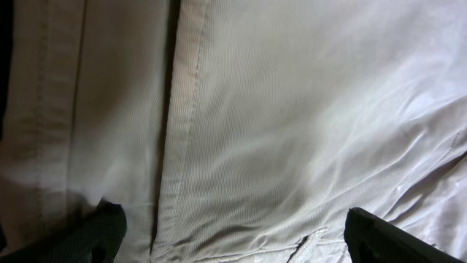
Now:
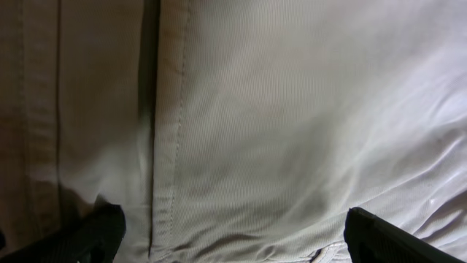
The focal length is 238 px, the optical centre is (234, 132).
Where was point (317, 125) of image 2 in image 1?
[310, 122]
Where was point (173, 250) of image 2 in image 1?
[174, 245]
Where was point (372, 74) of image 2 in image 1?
[356, 76]
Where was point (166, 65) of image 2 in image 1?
[182, 67]
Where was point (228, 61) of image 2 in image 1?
[237, 63]
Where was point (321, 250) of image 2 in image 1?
[307, 236]
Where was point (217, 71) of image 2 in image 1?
[227, 73]
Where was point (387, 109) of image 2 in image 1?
[367, 107]
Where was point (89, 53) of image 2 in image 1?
[109, 55]
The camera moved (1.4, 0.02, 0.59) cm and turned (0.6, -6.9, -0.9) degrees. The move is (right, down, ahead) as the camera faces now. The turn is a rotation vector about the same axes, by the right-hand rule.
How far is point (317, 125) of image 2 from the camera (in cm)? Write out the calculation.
Match in image 1: (310, 122)
Lens distortion: small
With the camera's turn undone = (310, 122) rotated by (-0.6, 6.9, 0.9) degrees = (343, 126)
Parallax in x = 343 - 317 = 26 px
Pixels from centre = 343 - 234 = 109 px
Depth = (focal length * move right - pixels from centre * move ahead) / parallax = (238 * 1.4 - 109 * 0.59) / 26 = (333.2 - 64.31) / 26 = 268.89 / 26 = 10.3 cm
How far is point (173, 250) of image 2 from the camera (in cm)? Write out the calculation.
Match in image 1: (174, 245)
Lens distortion: small
With the camera's turn undone = (174, 245) rotated by (-0.6, 6.9, 0.9) degrees = (202, 245)
Parallax in x = 202 - 173 = 29 px
Pixels from centre = 202 - 234 = -32 px
Depth = (focal length * move right - pixels from centre * move ahead) / parallax = (238 * 1.4 - (-32) * 0.59) / 29 = (333.2 - (-18.88)) / 29 = 352.08 / 29 = 12.1 cm
